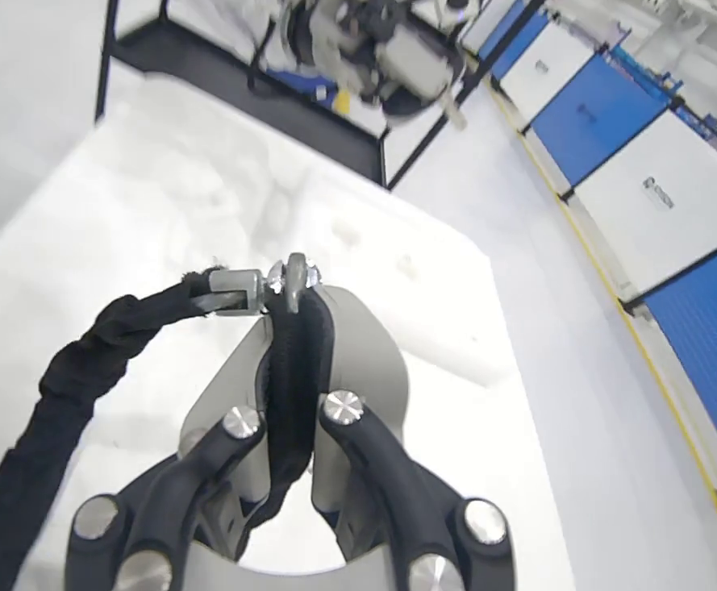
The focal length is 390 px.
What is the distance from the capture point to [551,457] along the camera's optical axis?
1.55 meters

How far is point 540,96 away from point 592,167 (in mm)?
1343

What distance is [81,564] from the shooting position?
5.5cm

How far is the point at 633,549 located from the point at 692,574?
43.2cm

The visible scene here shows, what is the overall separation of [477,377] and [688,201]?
142.71 inches

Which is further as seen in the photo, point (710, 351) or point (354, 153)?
point (710, 351)

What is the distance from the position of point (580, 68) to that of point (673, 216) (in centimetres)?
218.5

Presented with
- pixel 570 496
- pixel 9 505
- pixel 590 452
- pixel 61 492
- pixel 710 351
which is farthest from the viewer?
pixel 710 351

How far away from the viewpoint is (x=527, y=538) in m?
0.39

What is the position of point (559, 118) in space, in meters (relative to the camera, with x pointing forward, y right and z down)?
(4.523, 2.124, -1.904)

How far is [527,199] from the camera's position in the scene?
11.630 feet

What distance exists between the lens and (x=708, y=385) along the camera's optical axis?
251.7 cm

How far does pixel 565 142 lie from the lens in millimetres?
4365

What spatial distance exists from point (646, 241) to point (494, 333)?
11.624ft

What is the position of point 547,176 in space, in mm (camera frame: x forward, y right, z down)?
(4447, 1957, -1256)

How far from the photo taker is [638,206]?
11.508 feet

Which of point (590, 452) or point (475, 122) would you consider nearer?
point (590, 452)

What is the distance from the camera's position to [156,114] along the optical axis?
0.44 metres

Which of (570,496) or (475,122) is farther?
(475,122)

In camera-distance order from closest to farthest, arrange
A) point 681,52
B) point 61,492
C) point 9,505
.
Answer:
1. point 9,505
2. point 61,492
3. point 681,52

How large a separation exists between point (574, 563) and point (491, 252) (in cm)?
159.7

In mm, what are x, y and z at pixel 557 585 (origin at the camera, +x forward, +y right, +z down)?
(375, 194, 284)

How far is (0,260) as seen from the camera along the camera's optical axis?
9.85 inches
